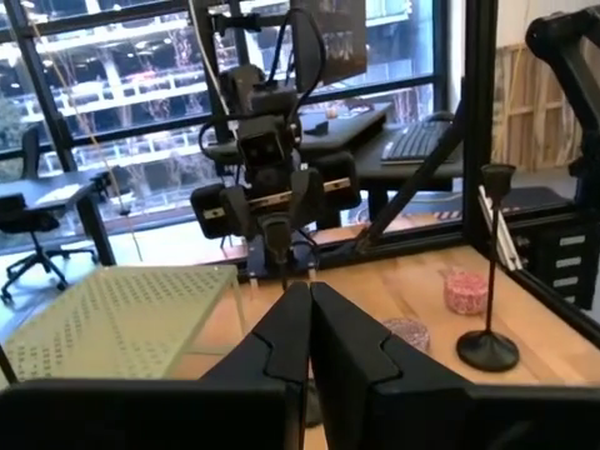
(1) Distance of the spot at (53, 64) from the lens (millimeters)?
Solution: 2915 mm
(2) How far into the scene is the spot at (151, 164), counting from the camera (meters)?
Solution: 3.374 m
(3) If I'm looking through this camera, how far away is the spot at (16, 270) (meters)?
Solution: 2.861 m
